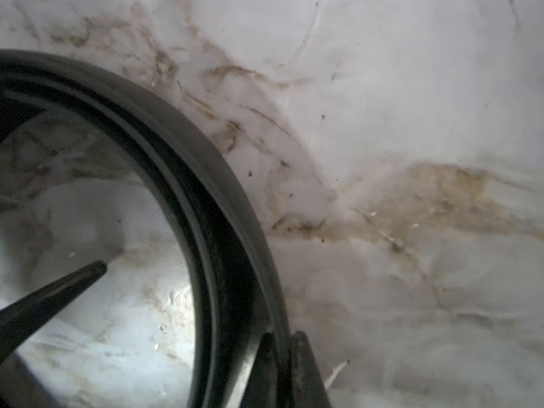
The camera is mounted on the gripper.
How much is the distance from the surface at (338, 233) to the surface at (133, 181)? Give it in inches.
3.2
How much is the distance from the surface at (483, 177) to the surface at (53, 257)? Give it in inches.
6.5
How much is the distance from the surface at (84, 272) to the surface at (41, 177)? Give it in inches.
1.8
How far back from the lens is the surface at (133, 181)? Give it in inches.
4.7
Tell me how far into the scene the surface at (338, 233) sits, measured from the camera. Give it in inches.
4.2
